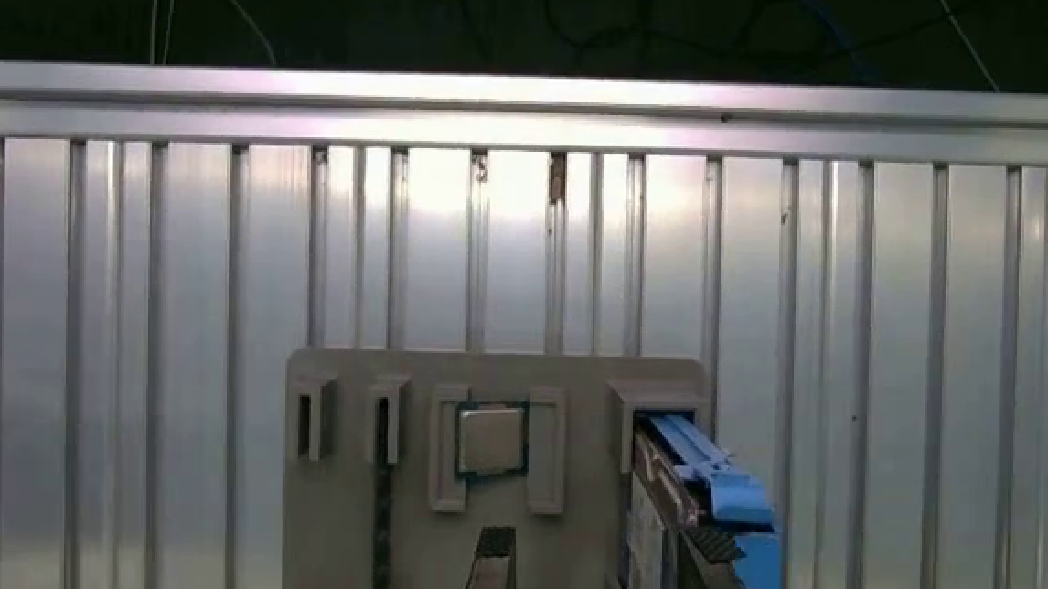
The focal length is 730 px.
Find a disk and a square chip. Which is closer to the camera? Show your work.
Disk: pixel (703, 494), depth ≈ 22.6 cm
Square chip: pixel (491, 441), depth ≈ 35.1 cm
Compare the depths: 22.6 < 35.1
Closer: disk
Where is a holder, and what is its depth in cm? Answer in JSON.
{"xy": [339, 555], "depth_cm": 35.8}
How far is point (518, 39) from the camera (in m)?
1.194
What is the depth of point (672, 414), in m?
0.329
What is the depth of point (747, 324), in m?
0.374
